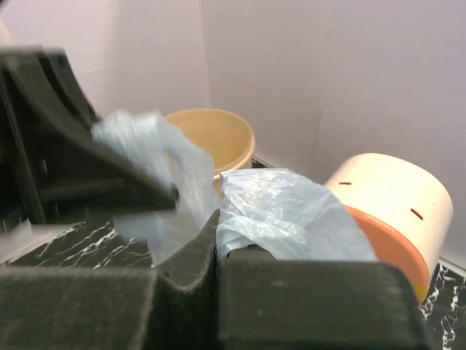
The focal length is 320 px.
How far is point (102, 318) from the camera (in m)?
0.03
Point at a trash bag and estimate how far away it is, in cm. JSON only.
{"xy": [140, 136], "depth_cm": 19.9}
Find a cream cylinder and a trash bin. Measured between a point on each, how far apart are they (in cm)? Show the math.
Cream cylinder: pixel (395, 198), depth ≈ 47.9 cm
Trash bin: pixel (215, 129), depth ≈ 73.4 cm
Offset in the image plane ≈ 32.9 cm
Depth offset = 73.4 - 47.9 = 25.5 cm
Total distance = √(offset in the image plane² + depth offset²) = √(32.9² + 25.5²) = 41.6 cm
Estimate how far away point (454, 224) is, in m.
0.65
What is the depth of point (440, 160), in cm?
60.6
